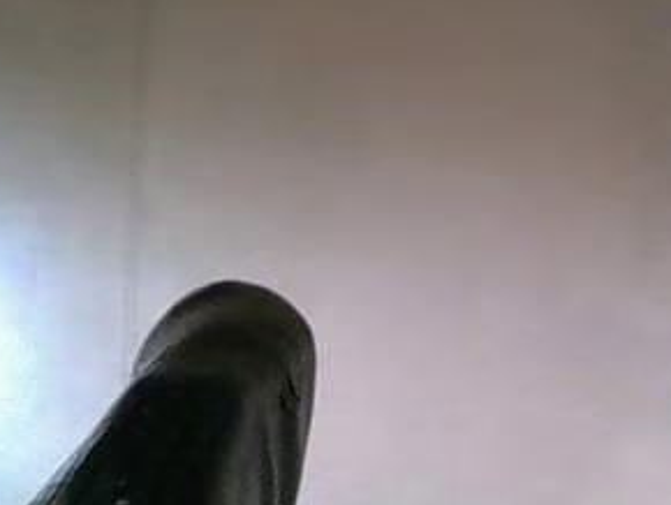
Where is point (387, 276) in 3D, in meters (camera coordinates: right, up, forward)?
(0.036, -0.016, 0.636)

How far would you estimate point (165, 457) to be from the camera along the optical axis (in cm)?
6.8

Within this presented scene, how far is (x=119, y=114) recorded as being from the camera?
2.338 ft

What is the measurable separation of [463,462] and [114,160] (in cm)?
32.7

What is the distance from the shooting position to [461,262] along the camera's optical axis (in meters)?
0.62

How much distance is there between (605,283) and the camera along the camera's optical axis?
59.4 centimetres

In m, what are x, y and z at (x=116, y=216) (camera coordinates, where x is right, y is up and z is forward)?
(-0.152, 0.025, 0.706)

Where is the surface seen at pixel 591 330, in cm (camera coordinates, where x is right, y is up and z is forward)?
(16.6, -5.0, 59.7)

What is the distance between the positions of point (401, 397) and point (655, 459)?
17.4 cm

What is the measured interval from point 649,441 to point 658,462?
0.049 ft

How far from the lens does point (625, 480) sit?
594mm

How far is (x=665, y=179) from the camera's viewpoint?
0.58m

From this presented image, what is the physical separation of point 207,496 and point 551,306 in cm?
56.0

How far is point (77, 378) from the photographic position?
71.5 cm

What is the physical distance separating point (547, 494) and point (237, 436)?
57.6cm

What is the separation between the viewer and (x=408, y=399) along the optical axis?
2.079 feet

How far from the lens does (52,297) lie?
72.1 centimetres
